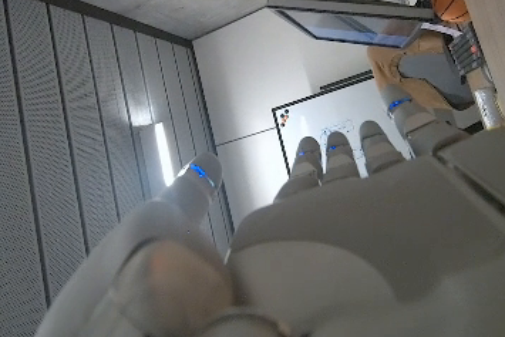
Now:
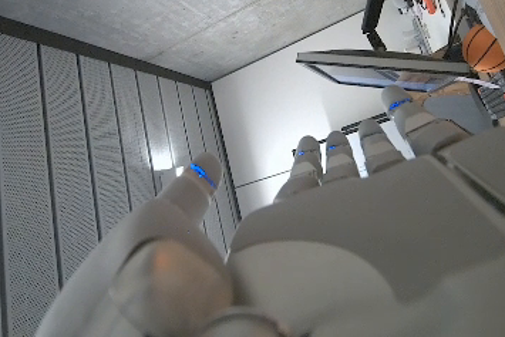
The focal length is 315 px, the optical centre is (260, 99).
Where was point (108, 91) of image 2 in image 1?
[83, 44]
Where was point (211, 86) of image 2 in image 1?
[192, 44]
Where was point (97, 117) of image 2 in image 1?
[71, 70]
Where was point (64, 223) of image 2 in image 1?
[40, 174]
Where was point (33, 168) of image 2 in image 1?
[4, 118]
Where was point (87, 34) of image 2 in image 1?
out of view
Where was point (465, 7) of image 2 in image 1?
out of view
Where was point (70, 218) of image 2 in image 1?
[45, 169]
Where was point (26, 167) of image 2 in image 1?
out of view
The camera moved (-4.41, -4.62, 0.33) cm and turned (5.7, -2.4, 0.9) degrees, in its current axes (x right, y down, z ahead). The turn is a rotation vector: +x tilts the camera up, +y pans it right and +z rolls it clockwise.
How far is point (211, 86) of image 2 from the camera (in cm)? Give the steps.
In image 1: (192, 44)
Lens distortion: small
With the camera's turn undone = (192, 44) rotated by (-5.7, 2.4, -0.9) degrees = (206, 77)
Shift in y = 77 - 86 = -9 px, too small to triangulate
Depth by eye ≈ 290.0 cm
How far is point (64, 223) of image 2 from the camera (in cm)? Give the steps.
In image 1: (40, 174)
Lens distortion: small, but non-square pixels can throw off triangulation
Depth by eye ≈ 136.7 cm
